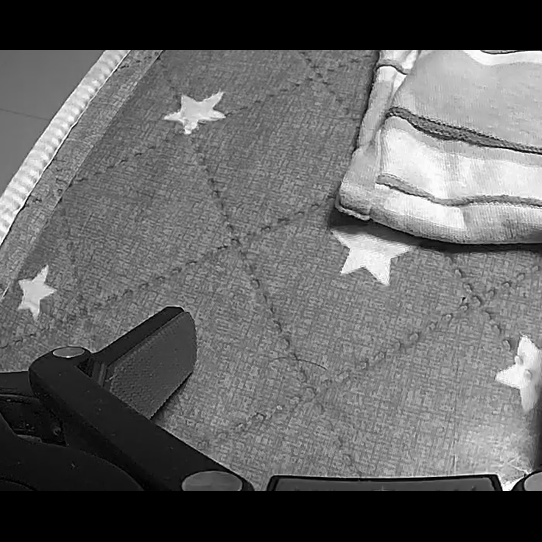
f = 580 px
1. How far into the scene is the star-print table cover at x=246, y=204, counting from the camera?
About 184 mm.
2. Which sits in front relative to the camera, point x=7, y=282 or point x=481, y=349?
It's point x=481, y=349.
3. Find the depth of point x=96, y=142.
It's roughly 208 mm from the lens.
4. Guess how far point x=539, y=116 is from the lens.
Looks like 166 mm.
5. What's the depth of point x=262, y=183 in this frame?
Somewhere near 187 mm.
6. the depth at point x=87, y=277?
Point x=87, y=277 sits about 180 mm away.
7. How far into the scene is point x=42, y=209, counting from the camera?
About 198 mm.
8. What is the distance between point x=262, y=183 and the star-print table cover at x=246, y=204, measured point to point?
It's about 9 mm.
